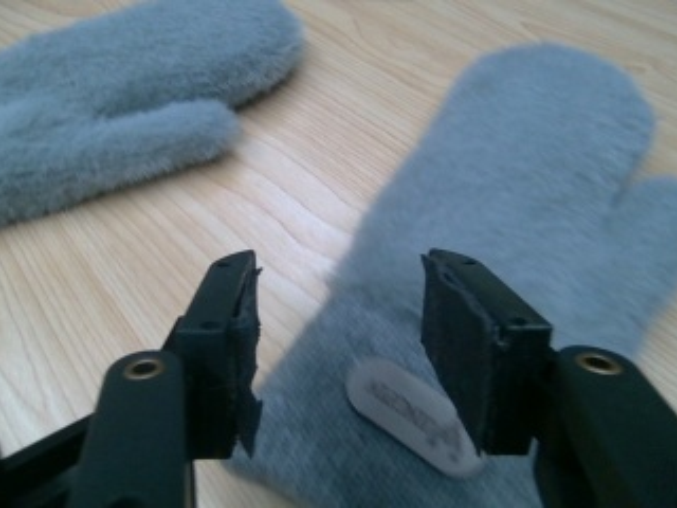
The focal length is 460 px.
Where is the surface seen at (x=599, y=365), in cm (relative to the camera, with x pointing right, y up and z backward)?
(3.8, -1.6, -7.1)

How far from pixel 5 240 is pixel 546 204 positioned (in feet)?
0.719

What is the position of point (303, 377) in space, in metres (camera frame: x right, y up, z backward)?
(-0.011, -0.039, -0.146)

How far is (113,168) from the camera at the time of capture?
0.184 metres

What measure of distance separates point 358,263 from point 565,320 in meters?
0.072

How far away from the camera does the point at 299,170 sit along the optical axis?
0.665 ft

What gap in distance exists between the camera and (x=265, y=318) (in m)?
0.164

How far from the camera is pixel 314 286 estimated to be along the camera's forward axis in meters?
0.172

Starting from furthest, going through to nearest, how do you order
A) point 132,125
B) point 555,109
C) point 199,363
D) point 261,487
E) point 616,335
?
point 555,109 → point 132,125 → point 616,335 → point 261,487 → point 199,363

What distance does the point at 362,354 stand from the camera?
5.74 inches

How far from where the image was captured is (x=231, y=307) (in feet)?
0.253

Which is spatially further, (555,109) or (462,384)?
(555,109)

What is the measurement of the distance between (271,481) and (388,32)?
0.763 ft

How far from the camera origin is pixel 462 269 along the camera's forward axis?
0.308 ft

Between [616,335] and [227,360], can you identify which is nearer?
[227,360]

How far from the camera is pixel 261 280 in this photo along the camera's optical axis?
172 mm

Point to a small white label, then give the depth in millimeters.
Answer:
(409, 413), 134 millimeters

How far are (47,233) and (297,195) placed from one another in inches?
4.17
